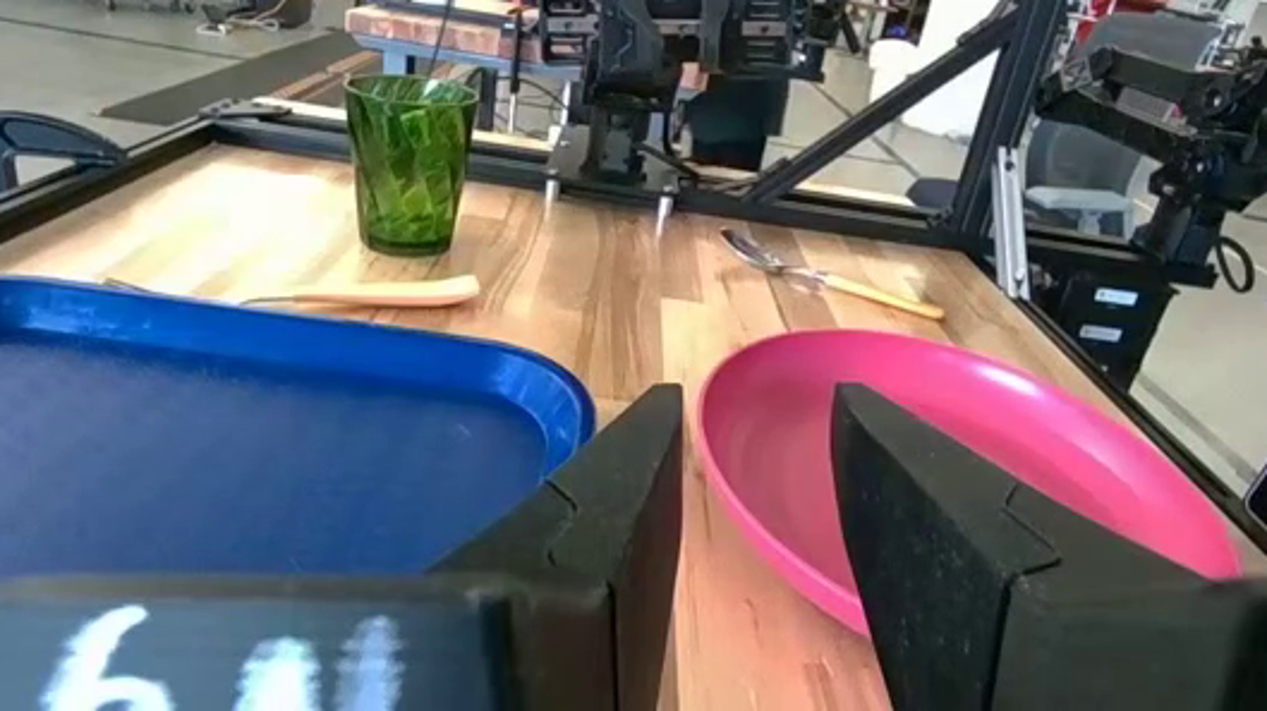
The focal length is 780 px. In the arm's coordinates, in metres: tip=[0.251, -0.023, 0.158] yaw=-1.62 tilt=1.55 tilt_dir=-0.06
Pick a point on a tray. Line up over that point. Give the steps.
Tray: at (171, 434)
Where the gripper would land: below the image
Offset right in the image ~ -0.219 m
Offset up in the image ~ 0.198 m
Image right, in the arm's axes = (cos(yaw), sin(yaw)) = (cos(-1.62), sin(-1.62)) = (-0.049, -0.999)
Image up, in the arm's axes = (-sin(yaw), cos(yaw)) = (0.999, -0.049)
Move = offset right * image right + offset up * image up = -0.219 * (-0.049, -0.999) + 0.198 * (0.999, -0.049) = (0.209, 0.209) m
New position = tip + move = (0.251, -0.023) + (0.209, 0.209) = (0.460, 0.186) m
Length of the move = sqrt(0.209**2 + 0.209**2) = 0.296 m
Lined up before the move (within 0.02 m)? 0.296 >= 0.02, so no
